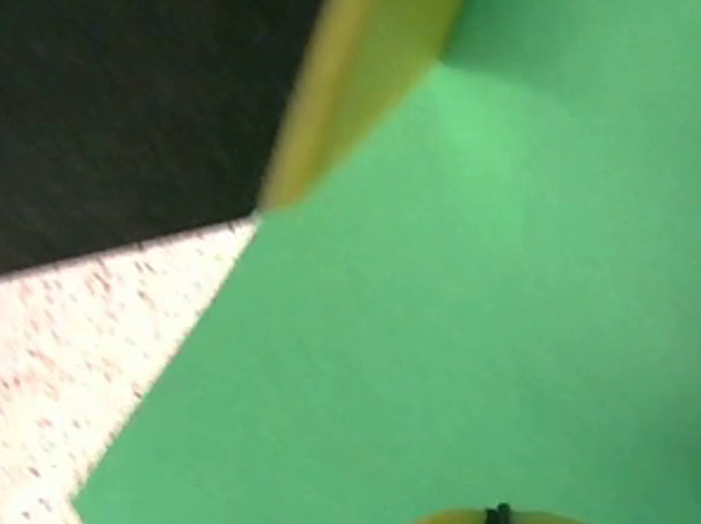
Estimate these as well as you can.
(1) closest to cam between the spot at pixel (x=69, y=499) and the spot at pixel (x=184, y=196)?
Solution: Should be the spot at pixel (x=184, y=196).
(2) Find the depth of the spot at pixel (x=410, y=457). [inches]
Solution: The depth is 5.6 inches.
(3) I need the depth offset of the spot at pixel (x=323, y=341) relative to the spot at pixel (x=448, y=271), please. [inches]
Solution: Depth difference is 1.0 inches.
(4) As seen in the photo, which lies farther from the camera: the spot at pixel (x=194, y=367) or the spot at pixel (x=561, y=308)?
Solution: The spot at pixel (x=194, y=367), it's more distant.
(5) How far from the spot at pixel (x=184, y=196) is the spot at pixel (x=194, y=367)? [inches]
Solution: They're about 3.7 inches apart.
